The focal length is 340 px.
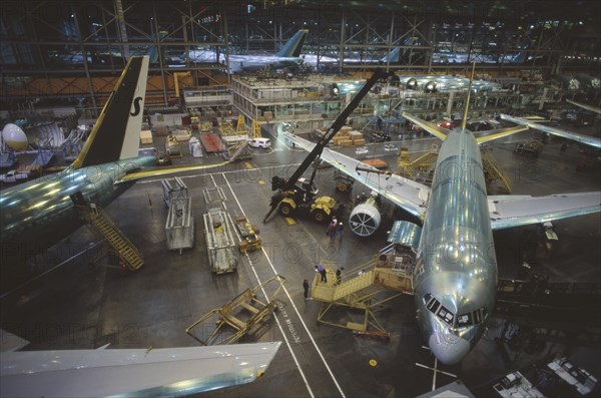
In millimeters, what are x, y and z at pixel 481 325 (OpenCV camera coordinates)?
(7525, 5253, 14156)

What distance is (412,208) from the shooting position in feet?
90.8

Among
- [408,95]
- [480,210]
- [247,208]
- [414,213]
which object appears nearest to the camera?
[480,210]

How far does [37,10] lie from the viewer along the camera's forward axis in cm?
5922

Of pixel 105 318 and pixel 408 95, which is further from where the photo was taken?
pixel 408 95

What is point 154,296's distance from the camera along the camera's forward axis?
74.9ft

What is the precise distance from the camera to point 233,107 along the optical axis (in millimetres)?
68750

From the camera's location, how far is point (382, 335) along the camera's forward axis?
64.9 ft

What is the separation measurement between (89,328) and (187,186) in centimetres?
2108

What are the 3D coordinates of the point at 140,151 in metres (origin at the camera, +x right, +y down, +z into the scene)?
(-22.28, -6.57, 47.44)

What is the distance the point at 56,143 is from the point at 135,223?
1070 inches

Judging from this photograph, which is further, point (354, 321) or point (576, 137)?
point (576, 137)

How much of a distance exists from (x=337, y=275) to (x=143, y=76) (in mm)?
20935

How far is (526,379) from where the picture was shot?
15.0m

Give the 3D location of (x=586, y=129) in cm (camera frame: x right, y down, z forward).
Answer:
(5357, -1295, 6372)

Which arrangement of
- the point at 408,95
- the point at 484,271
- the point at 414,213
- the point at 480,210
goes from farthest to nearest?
the point at 408,95, the point at 414,213, the point at 480,210, the point at 484,271

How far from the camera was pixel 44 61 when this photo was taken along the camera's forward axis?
65188 mm

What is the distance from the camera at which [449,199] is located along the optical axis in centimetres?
1947

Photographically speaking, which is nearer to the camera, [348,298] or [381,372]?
[381,372]

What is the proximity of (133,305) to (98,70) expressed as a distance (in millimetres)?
57916

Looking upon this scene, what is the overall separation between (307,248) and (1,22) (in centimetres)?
6664

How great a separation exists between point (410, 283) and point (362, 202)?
17.5 metres

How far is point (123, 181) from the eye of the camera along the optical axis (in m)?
26.7
